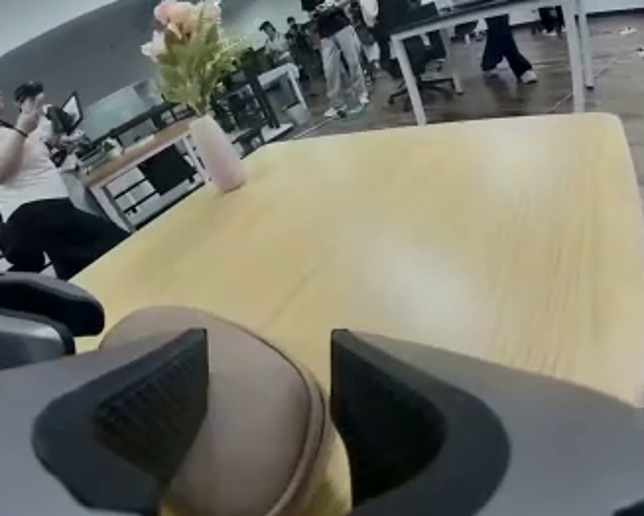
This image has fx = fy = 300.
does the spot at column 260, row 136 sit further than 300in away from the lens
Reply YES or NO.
NO.
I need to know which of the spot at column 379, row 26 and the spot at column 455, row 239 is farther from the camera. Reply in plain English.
The spot at column 379, row 26 is farther.
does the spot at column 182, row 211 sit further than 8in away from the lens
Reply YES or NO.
YES.
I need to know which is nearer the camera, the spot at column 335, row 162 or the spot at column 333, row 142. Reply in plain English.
The spot at column 335, row 162 is nearer the lens.
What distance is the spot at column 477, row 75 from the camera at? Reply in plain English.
That's 105.5in.
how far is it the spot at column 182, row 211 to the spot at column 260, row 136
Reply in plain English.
About 119.3in, straight-line.
